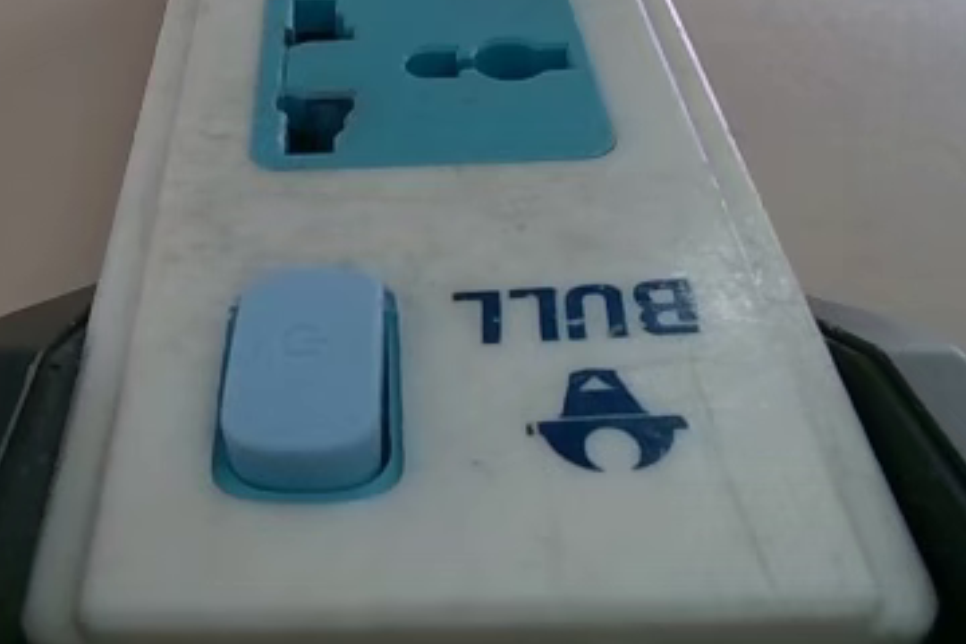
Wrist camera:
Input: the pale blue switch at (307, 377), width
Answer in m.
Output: About 0.011 metres.
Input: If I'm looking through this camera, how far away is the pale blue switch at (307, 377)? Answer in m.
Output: The pale blue switch at (307, 377) sits about 0.071 metres away.
